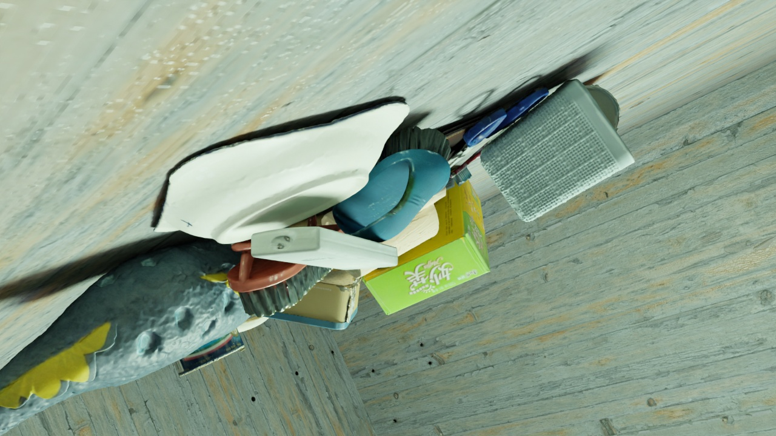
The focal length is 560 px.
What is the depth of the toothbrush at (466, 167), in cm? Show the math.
Opposite edges: (505, 129), (448, 187)
True size parallel to the image plane ≈ 8.9 cm
Size in the image = sqrt((505 - 448)^2 + (187 - 129)^2) = 81 px
Distance from the camera = focal length * true size / size in the image = 560 * 8.9 / 81 = 61.5 cm
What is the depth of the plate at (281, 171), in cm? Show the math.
Opposite edges: (166, 187), (409, 112)
True size parallel to the image plane ≈ 17.4 cm
Size in the image = sqrt((409 - 166)^2 + (187 - 112)^2) = 254 px
Distance from the camera = focal length * true size / size in the image = 560 * 17.4 / 254 = 38.4 cm
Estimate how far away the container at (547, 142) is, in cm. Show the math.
Opposite edges: (489, 176), (617, 103)
True size parallel to the image plane ≈ 14.1 cm
Size in the image = sqrt((617 - 489)^2 + (176 - 103)^2) = 147 px
Distance from the camera = focal length * true size / size in the image = 560 * 14.1 / 147 = 53.7 cm
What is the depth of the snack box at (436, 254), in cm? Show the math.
Opposite edges: (363, 280), (484, 227)
True size parallel to the image plane ≈ 19.1 cm
Size in the image = sqrt((484 - 363)^2 + (280 - 227)^2) = 132 px
Distance from the camera = focal length * true size / size in the image = 560 * 19.1 / 132 = 81.0 cm
